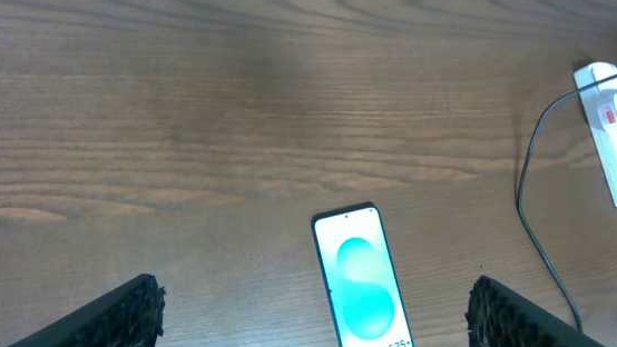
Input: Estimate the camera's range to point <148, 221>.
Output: 0.343 meters
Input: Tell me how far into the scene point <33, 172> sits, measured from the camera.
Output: 0.330 meters
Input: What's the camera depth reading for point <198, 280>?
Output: 0.342 meters
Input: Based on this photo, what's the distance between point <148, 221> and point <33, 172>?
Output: 0.108 meters
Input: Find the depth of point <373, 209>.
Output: 0.389 meters
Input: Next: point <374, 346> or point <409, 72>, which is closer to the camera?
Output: point <374, 346>
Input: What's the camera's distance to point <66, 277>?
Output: 0.319 meters
